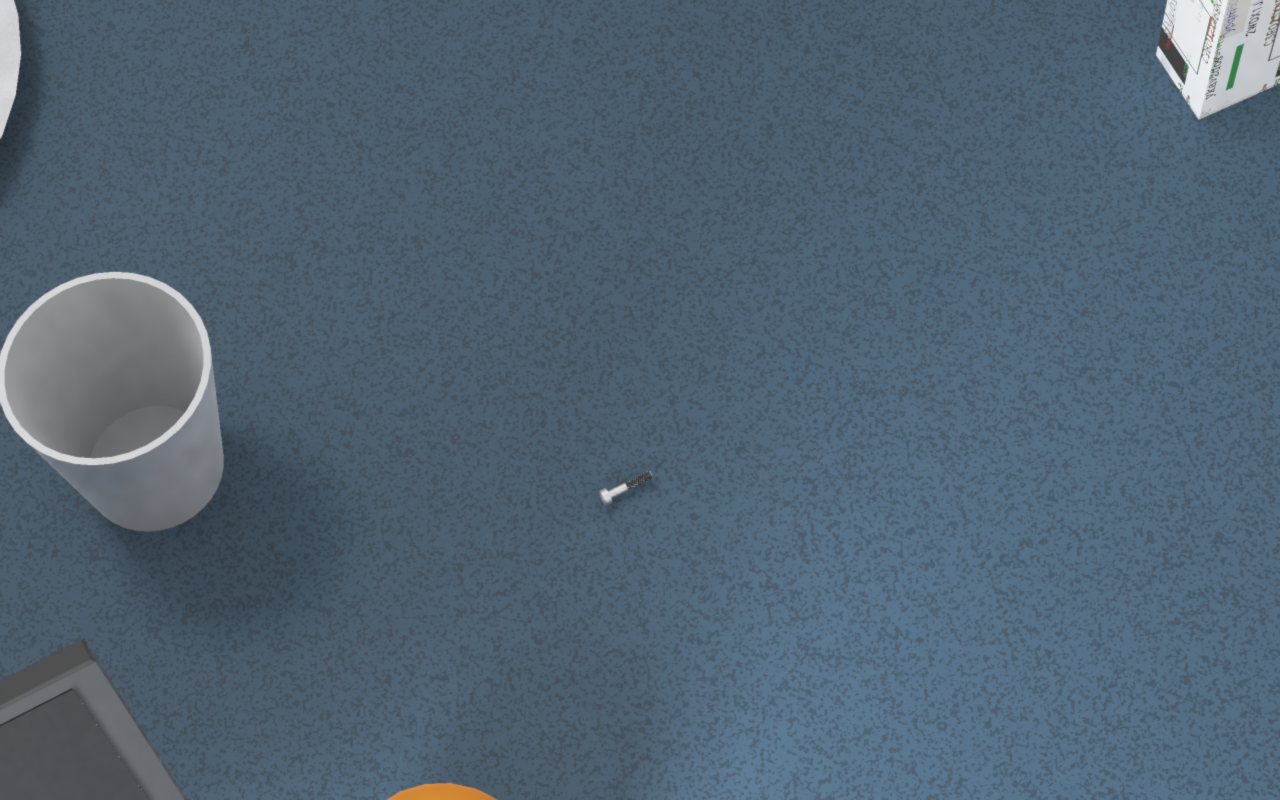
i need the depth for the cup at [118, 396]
1.25 m
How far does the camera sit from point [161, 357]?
1.23 m
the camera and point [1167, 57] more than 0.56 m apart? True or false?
true
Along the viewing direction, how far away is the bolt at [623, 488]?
1.23 m
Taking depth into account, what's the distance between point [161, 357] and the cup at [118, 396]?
0.04 m
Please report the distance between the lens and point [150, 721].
1.20 m
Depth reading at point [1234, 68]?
1.27 m
